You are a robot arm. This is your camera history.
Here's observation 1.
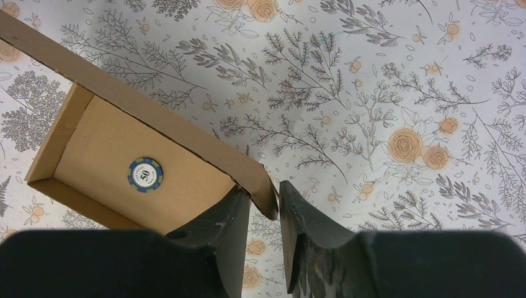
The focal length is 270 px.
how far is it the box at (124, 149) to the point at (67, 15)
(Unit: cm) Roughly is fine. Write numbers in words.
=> Sixteen centimetres
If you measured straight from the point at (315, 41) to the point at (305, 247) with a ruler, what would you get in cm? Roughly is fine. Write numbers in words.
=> Twenty-eight centimetres
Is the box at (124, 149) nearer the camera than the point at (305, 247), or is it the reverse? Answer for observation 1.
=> The point at (305, 247)
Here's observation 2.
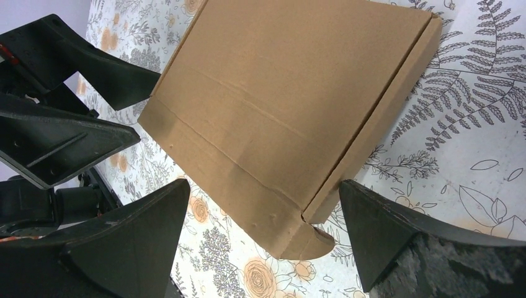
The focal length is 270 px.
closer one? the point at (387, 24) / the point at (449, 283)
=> The point at (449, 283)
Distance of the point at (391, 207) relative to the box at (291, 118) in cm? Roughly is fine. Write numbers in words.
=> Eight centimetres
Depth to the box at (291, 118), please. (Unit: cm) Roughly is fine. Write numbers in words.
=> Seventeen centimetres
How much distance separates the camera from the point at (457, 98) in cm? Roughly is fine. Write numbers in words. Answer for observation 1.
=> Thirty centimetres
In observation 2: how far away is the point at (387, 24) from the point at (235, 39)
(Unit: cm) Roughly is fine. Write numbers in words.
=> Eleven centimetres
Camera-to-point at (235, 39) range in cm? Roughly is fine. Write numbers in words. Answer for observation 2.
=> Twenty-one centimetres
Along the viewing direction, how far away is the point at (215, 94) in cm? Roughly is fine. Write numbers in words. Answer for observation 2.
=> Twenty-one centimetres
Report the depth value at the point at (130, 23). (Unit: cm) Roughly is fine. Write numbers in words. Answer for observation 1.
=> Twenty-nine centimetres
